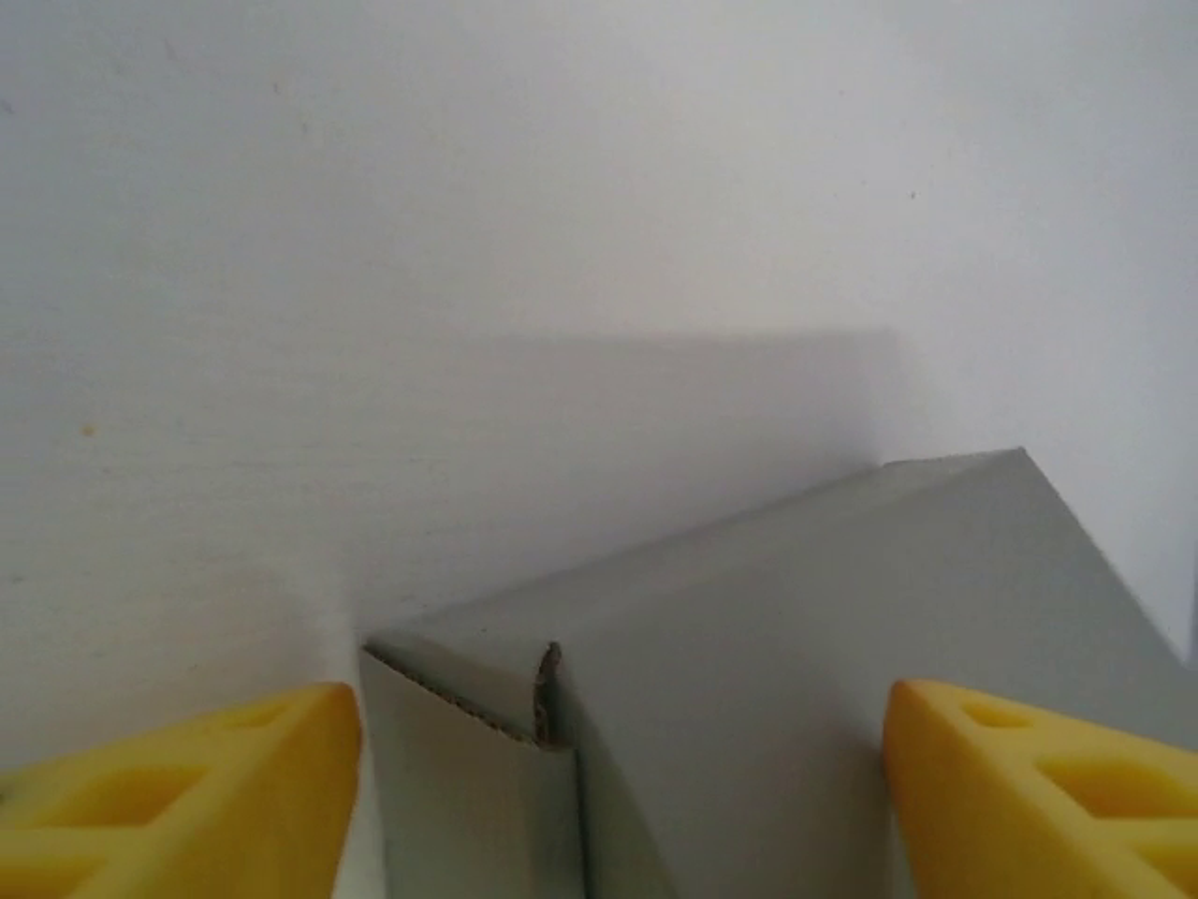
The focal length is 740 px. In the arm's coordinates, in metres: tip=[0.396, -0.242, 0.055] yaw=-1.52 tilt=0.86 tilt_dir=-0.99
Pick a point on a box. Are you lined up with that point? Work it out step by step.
Box: at (787, 637)
Going straight down, the gripper lands at: (608, 721)
Gap right in the image ≈ 0.019 m
Gap up in the image ≈ 0.009 m
Image right, in the arm's axes = (cos(yaw), sin(yaw)) = (cos(-1.52), sin(-1.52)) = (0.051, -0.999)
Image up, in the arm's axes = (-sin(yaw), cos(yaw)) = (0.999, 0.051)
Move = gap right × image right + gap up × image up = 0.019 × (0.051, -0.999) + 0.009 × (0.999, 0.051) = (0.010, -0.019) m
Goal = tip + move = (0.396, -0.242) + (0.010, -0.019) = (0.406, -0.261) m
Distance to move = √(0.010² + (-0.019)²) = 0.021 m
Lined up (within 0.02 m)? 0.021 ≥ 0.02, so no
